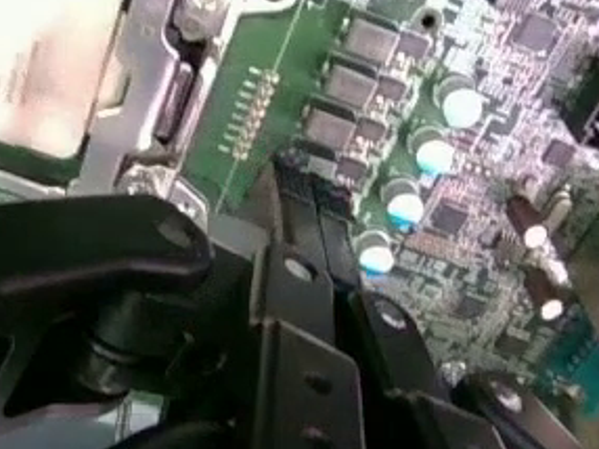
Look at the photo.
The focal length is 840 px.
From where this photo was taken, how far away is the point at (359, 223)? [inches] About 7.9 inches.
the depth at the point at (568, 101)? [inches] About 7.3 inches.
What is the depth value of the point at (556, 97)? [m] About 0.185 metres.
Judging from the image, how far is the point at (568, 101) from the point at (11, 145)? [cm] About 12.1 centimetres.
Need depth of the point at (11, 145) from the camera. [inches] About 7.0 inches.
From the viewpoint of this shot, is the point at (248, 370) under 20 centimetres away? Yep.
